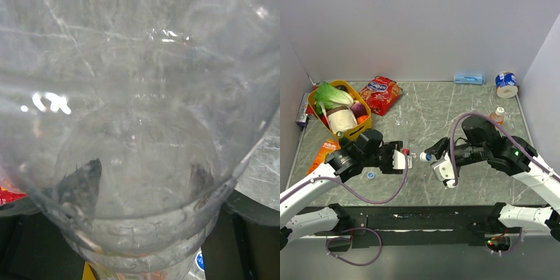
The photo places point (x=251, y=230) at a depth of 0.06 m.
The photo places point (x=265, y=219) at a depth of 0.07 m.
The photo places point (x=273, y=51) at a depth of 0.26 m.
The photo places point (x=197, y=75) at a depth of 0.30 m.
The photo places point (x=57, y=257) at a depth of 0.09 m.
